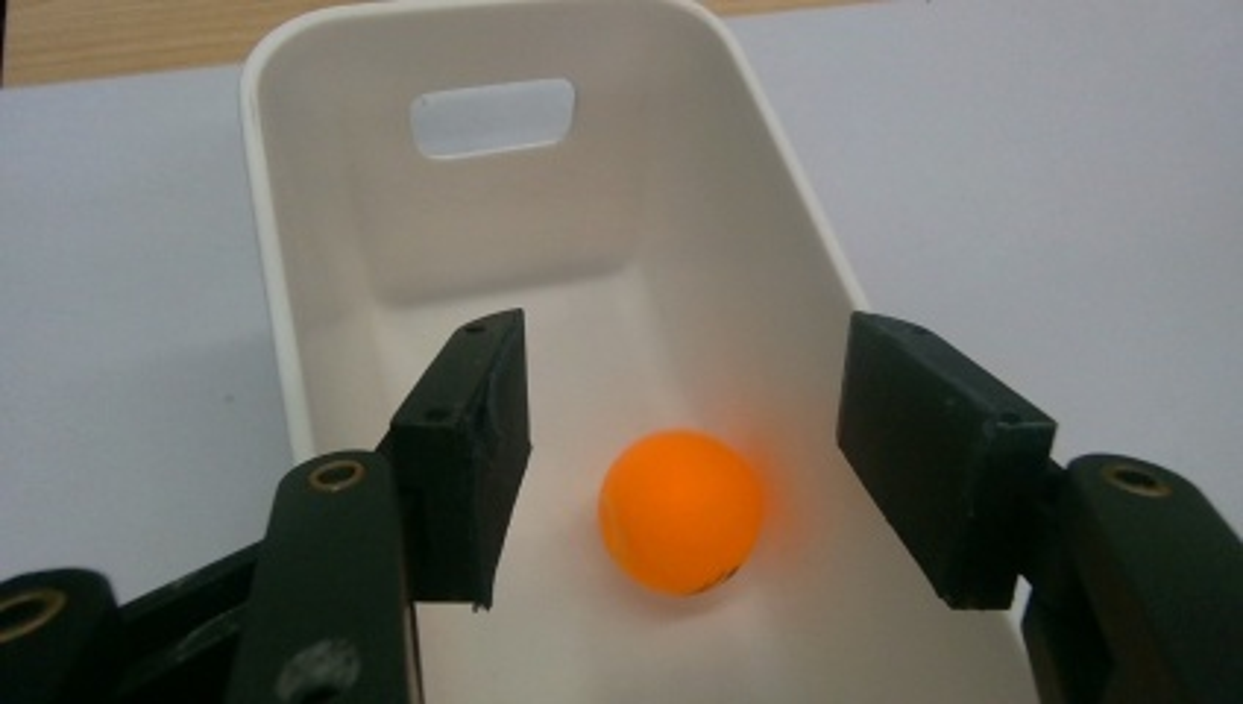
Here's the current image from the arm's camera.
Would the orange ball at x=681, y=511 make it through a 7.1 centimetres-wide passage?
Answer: Yes
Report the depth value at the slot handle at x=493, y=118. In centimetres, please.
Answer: Somewhere near 25.0 centimetres.
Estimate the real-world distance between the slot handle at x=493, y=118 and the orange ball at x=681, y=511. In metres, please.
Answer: Around 0.172 metres, point to point.
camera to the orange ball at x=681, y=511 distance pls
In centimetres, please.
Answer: It's 16.2 centimetres away.
